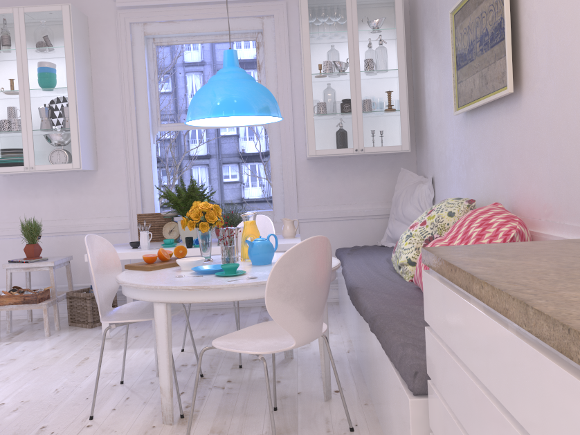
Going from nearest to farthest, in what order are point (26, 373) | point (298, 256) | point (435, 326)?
point (435, 326) → point (298, 256) → point (26, 373)

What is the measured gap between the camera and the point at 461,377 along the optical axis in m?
1.38

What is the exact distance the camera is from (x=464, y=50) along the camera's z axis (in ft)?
11.2

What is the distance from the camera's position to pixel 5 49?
484 centimetres

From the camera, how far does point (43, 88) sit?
4855 millimetres

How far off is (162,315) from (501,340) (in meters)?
1.90

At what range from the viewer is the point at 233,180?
8.62 metres

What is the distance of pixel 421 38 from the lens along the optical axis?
477 cm

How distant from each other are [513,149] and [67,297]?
359 cm

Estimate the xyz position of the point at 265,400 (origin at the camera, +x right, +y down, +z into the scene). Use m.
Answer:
(-0.12, 0.88, 3.00)

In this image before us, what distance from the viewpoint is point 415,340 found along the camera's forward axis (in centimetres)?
209

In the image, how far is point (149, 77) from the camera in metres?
5.36

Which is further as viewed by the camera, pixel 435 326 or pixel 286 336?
pixel 286 336

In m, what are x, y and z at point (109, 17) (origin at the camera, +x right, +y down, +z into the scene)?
(-1.54, -1.70, 5.21)

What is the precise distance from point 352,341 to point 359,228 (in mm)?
1585

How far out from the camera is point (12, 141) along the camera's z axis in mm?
4883

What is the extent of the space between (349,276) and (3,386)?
204 cm

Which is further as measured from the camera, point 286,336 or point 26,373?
point 26,373

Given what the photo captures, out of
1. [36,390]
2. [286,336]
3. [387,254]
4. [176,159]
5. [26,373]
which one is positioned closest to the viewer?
[286,336]

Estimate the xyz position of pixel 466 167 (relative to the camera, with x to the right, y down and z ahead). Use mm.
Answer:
(1079, -310, 3741)

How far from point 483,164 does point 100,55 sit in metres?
3.43

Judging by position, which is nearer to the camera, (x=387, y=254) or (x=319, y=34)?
(x=387, y=254)

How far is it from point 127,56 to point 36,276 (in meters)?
2.05
